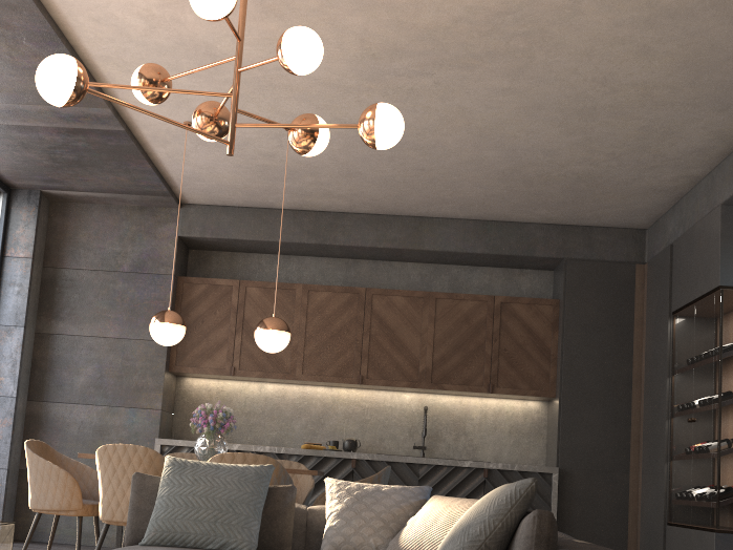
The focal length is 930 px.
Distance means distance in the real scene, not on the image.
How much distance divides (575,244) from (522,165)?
5.26ft

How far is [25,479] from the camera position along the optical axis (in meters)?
7.76

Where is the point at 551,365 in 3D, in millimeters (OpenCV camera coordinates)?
(1597, 791, 8079)

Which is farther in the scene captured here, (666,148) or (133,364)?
(133,364)

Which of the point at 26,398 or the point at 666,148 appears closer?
the point at 666,148

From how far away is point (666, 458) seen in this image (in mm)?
7078

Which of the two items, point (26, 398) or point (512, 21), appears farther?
point (26, 398)

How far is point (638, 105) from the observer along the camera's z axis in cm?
570

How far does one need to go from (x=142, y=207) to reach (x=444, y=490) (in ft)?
11.9

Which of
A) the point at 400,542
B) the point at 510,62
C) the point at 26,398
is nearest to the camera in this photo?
the point at 400,542

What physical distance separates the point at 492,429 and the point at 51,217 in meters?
4.39

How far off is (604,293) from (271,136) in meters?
3.29

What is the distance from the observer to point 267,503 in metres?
4.21

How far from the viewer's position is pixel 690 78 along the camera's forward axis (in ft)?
17.4

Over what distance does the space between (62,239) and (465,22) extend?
4766mm

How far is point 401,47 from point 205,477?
2.53m

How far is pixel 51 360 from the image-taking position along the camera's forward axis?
799 cm

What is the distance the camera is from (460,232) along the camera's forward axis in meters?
8.20

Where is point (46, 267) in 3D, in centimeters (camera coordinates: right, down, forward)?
(-286, -7, 817)

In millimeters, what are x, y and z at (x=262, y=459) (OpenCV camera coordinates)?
(-576, 1021, 5061)

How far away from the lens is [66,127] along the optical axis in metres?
6.46

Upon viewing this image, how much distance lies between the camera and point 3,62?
5.47 metres

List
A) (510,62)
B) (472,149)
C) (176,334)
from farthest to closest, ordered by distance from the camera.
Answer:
(472,149), (176,334), (510,62)
